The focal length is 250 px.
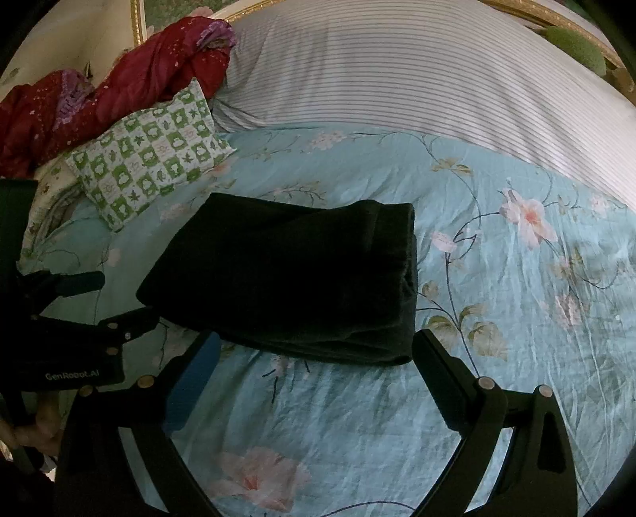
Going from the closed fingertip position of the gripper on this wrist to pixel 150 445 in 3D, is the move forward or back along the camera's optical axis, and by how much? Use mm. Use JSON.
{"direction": "back", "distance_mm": 88}

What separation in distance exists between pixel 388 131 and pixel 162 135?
439 millimetres

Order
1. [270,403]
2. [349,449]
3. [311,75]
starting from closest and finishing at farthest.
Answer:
1. [349,449]
2. [270,403]
3. [311,75]

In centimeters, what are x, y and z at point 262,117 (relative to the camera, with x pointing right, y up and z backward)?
(-12.7, 34.9, -49.2)

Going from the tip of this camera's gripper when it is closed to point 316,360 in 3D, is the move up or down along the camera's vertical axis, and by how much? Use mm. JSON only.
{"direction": "down", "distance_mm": 33}

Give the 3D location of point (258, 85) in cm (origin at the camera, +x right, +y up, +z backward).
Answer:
(-13.0, 40.4, -43.1)

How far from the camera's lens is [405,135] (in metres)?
0.365

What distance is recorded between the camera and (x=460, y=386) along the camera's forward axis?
68mm

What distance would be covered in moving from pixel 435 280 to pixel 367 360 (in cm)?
10.5

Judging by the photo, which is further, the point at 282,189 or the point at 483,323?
the point at 282,189

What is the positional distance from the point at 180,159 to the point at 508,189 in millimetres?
586

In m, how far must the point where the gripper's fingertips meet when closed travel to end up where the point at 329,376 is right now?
0.057

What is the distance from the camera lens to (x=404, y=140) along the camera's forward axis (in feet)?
1.178

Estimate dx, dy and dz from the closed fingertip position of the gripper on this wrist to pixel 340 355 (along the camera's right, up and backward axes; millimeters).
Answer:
(15, -26, -33)

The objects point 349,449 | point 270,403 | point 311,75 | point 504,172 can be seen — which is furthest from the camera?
point 311,75

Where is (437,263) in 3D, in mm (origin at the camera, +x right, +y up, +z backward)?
(118, 2, -222)

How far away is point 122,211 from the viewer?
13.58 inches

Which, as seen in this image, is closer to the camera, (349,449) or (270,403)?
(349,449)

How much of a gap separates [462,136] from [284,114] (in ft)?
1.214

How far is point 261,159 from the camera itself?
0.424 m

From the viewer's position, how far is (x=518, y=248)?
0.221 m

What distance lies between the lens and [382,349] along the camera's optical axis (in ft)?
0.497

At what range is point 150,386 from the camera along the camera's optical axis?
0.206ft

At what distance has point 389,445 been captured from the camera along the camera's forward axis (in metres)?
0.124

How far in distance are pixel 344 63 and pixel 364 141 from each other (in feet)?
0.546

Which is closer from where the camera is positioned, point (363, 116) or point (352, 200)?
point (352, 200)

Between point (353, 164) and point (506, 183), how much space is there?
0.248 meters
